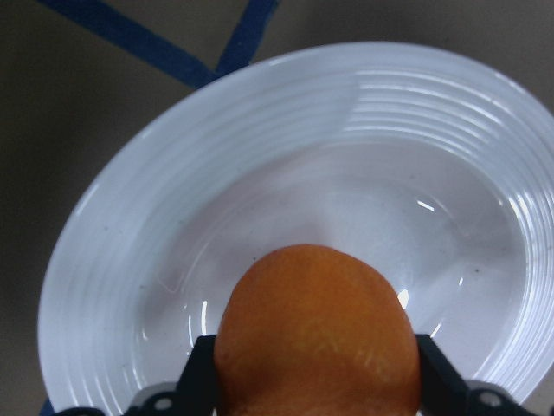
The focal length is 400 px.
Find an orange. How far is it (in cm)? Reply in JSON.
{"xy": [316, 338], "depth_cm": 12.0}
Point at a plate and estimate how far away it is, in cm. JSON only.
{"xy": [401, 156], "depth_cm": 15.0}
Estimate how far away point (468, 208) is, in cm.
16.5
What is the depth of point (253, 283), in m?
0.14
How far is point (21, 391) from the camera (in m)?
0.18
